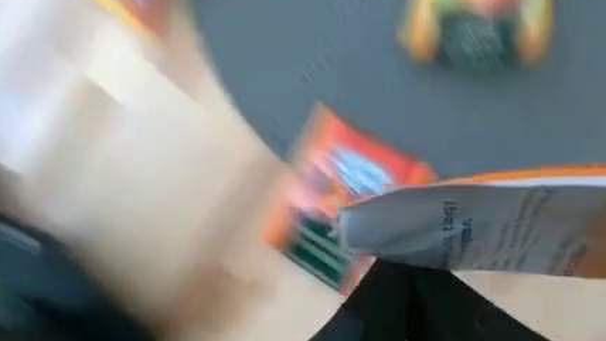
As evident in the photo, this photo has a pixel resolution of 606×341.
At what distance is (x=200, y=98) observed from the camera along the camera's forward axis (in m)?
0.269

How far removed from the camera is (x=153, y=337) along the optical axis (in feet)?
0.892

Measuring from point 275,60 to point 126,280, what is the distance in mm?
155

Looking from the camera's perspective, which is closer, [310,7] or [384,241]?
[384,241]

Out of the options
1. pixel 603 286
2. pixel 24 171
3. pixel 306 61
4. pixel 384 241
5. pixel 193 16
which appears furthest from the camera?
pixel 24 171

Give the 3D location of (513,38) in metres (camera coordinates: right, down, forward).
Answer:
(0.098, -0.062, 0.205)

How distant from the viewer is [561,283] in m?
0.203

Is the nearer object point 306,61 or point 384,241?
point 384,241

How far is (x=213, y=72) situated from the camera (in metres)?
0.266

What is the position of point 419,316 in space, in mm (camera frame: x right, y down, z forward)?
(20, 25, 77)

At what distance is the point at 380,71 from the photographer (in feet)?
0.764

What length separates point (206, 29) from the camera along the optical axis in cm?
26.7

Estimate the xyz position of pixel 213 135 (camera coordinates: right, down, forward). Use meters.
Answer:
(-0.049, -0.019, 0.266)

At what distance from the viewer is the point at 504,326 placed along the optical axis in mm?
63

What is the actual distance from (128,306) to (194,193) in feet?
0.263

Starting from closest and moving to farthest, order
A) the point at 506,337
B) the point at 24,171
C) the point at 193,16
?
1. the point at 506,337
2. the point at 193,16
3. the point at 24,171

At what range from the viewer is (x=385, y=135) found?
0.231m

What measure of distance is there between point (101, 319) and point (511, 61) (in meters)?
0.256

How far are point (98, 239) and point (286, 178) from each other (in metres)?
0.125

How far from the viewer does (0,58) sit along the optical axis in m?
0.315

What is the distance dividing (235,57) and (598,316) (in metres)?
0.227

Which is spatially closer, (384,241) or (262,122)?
(384,241)

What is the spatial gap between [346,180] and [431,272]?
0.487 ft
